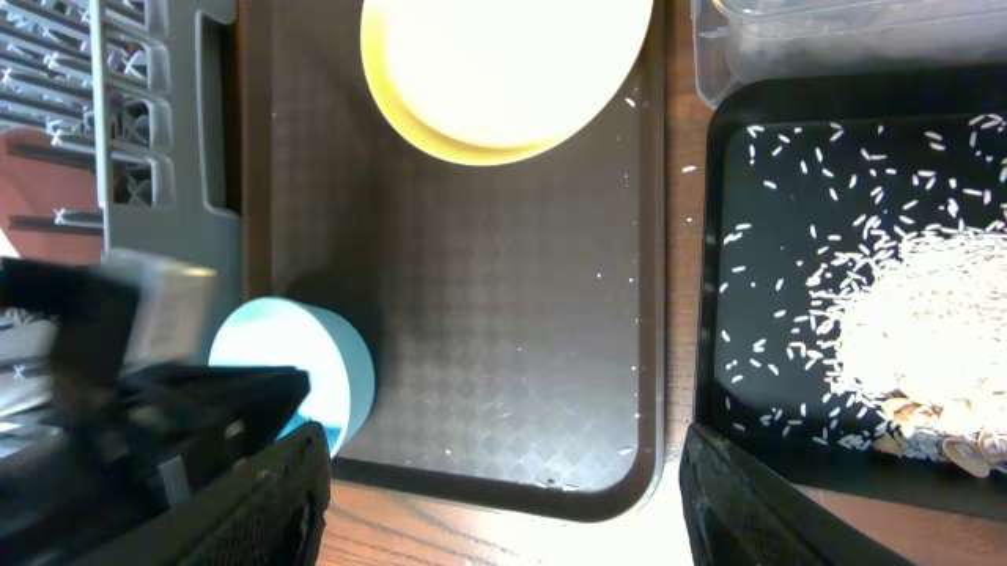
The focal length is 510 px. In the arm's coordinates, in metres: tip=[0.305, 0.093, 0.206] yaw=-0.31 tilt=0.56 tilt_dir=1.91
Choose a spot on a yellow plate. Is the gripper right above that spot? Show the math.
Yellow plate: at (606, 65)
Where the gripper would land: (632, 344)
Error right in the picture: about -0.013 m
Error up in the picture: about 0.160 m
Picture right, in the arm's axes = (cos(yaw), sin(yaw)) = (cos(-0.31), sin(-0.31)) = (0.952, -0.305)
Picture up, in the arm's axes = (-sin(yaw), cos(yaw)) = (0.305, 0.952)
Move = error right * picture right + error up * picture up = -0.013 * (0.952, -0.305) + 0.160 * (0.305, 0.952) = (0.036, 0.156) m
Target = tip + move = (0.305, 0.093) + (0.036, 0.156) = (0.341, 0.249) m
Distance to move = sqrt(0.036^2 + 0.156^2) = 0.160 m
Lined up (within 0.02 m)? 0.160 >= 0.02, so no
